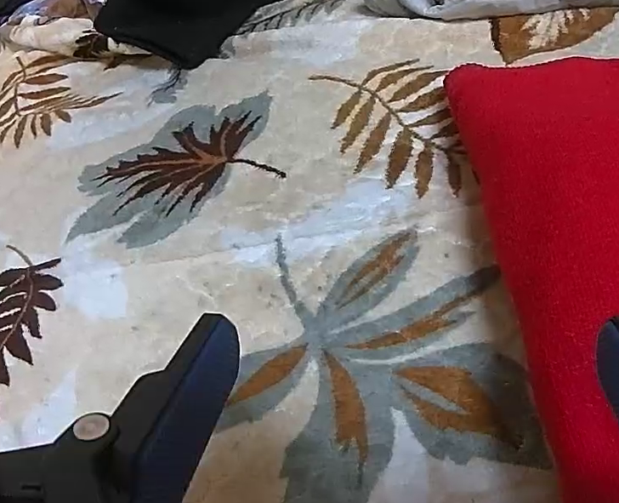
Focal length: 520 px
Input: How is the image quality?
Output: The image is fairly clear, though a little soft and grainy.
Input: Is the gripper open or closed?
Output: Open
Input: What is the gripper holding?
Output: Nothing
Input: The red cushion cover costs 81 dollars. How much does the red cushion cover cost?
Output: The red cushion cover costs 81 dollars.
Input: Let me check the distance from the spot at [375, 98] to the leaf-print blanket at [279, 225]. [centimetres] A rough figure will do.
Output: 12
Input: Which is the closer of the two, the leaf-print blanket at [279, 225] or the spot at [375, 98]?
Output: leaf-print blanket at [279, 225]
